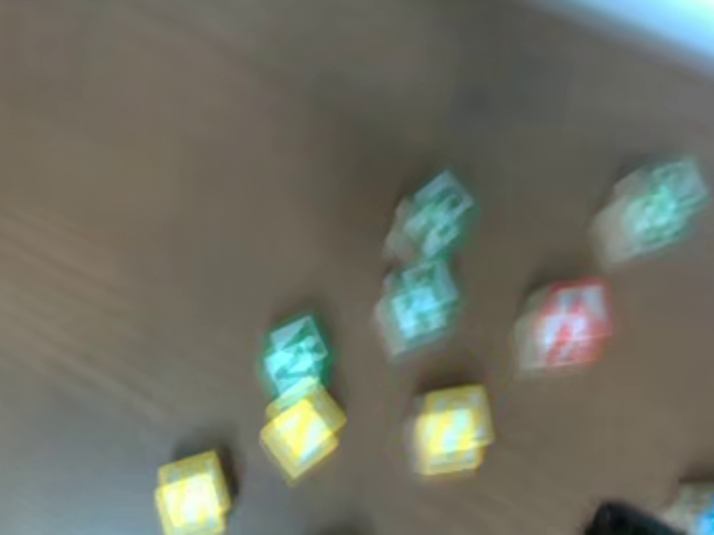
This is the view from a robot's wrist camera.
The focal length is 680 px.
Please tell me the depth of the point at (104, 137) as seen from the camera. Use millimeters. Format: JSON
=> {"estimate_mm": 377}
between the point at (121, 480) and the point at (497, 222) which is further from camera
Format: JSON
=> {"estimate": "point at (497, 222)"}
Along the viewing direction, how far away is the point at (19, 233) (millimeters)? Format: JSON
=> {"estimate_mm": 360}
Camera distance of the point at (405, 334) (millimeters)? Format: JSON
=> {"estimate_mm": 377}
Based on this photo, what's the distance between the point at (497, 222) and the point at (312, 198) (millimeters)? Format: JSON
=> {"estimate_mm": 104}
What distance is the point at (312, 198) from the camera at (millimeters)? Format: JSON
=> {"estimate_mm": 386}
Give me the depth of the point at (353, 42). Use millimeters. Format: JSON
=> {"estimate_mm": 408}
